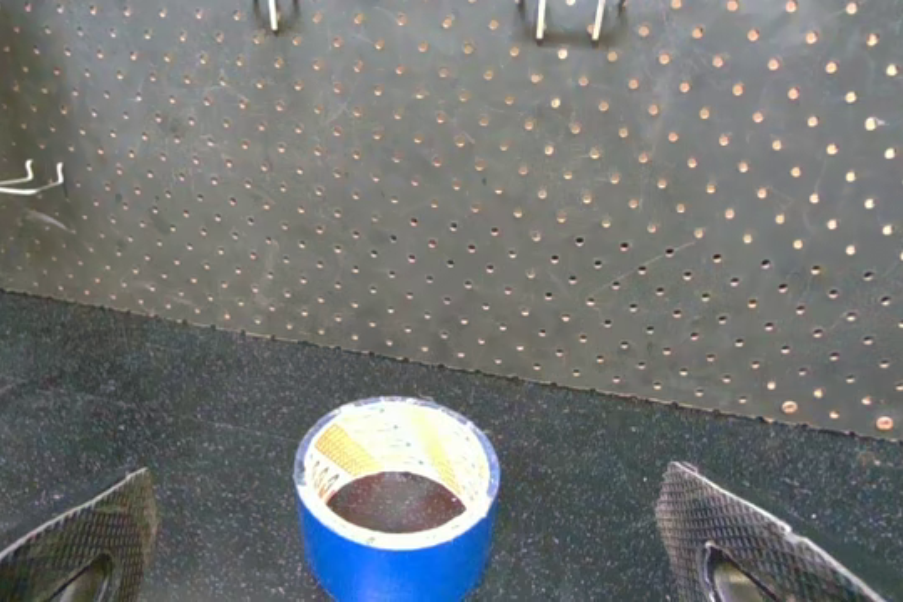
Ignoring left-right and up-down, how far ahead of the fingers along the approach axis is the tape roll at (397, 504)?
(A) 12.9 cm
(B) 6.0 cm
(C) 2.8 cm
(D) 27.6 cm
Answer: (A)
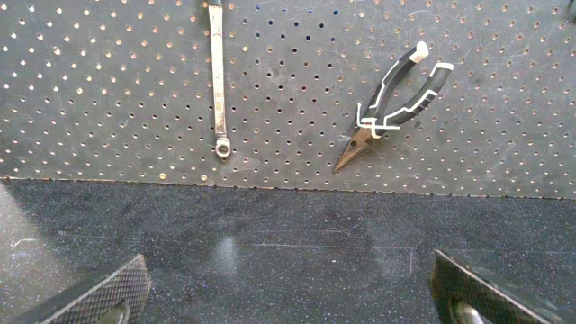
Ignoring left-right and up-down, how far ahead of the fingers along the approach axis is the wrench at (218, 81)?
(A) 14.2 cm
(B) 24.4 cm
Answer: (B)
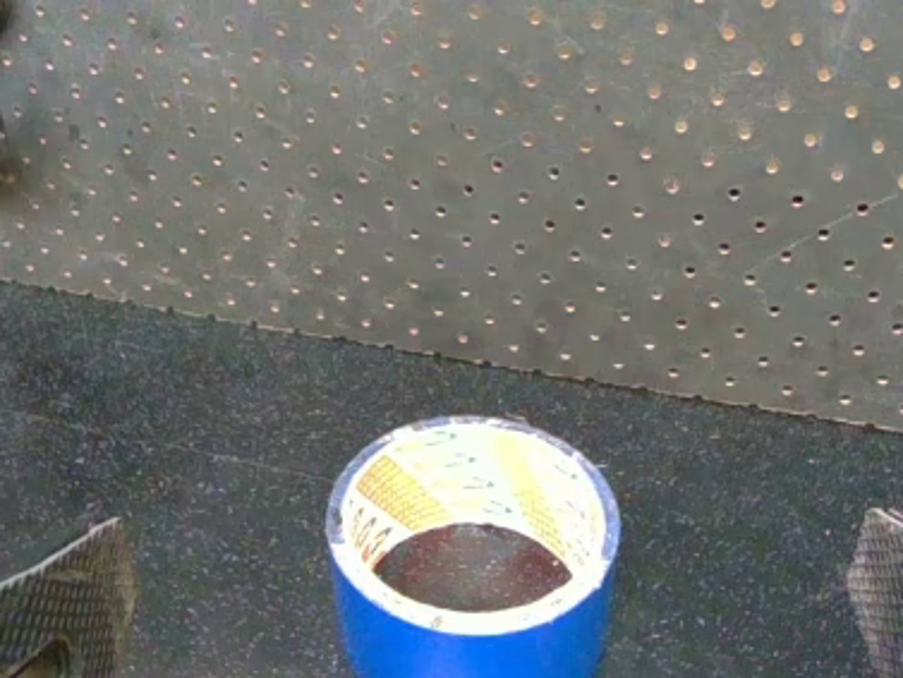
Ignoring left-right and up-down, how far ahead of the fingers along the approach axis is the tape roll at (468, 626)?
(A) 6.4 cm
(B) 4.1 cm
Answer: (A)
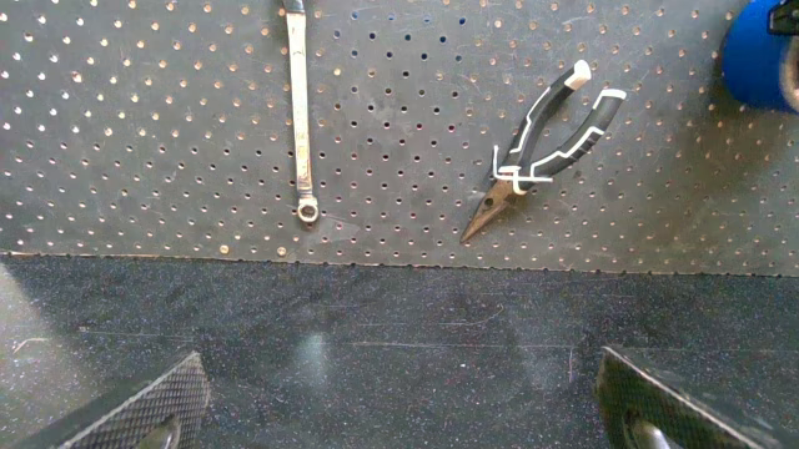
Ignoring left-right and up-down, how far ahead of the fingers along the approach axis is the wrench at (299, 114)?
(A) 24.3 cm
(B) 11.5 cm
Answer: (A)
